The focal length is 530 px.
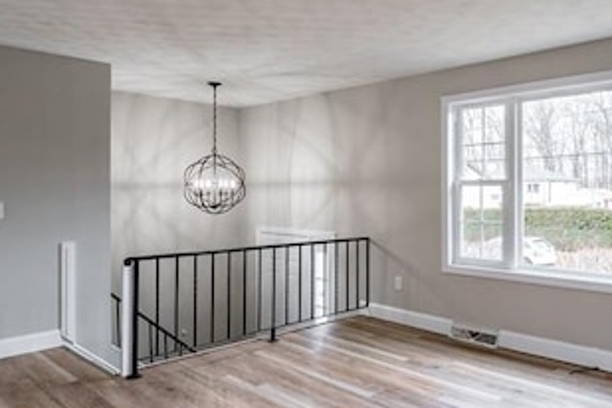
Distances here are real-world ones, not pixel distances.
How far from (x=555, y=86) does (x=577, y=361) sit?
2137mm

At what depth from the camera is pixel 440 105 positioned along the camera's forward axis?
482 centimetres

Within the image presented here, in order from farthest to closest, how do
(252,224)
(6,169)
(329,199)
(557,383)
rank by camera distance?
(252,224)
(329,199)
(6,169)
(557,383)

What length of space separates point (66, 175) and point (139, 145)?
2127 millimetres

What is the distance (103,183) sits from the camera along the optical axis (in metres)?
5.14

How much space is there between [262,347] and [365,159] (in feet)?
7.22

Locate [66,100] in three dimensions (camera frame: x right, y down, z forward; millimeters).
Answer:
(-1990, -898, 4920)

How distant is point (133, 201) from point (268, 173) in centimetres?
166

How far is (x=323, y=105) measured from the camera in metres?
6.16

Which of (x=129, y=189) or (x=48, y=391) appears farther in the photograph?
(x=129, y=189)

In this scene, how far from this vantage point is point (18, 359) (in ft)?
15.0

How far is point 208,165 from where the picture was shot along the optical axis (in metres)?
7.36

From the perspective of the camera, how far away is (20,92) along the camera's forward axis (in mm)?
4704

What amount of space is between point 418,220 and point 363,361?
155cm

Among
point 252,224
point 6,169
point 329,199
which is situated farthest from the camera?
point 252,224

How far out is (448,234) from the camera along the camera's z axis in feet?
15.6

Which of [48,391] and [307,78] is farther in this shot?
[307,78]

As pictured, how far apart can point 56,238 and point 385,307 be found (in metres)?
3.03

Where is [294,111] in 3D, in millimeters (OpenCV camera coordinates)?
(-93, -1141, 6633)

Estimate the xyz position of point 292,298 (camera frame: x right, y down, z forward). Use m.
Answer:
(-0.12, 1.21, 7.00)

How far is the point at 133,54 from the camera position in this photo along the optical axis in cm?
477

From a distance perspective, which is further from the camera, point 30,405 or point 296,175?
point 296,175

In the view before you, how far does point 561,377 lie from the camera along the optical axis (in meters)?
3.54
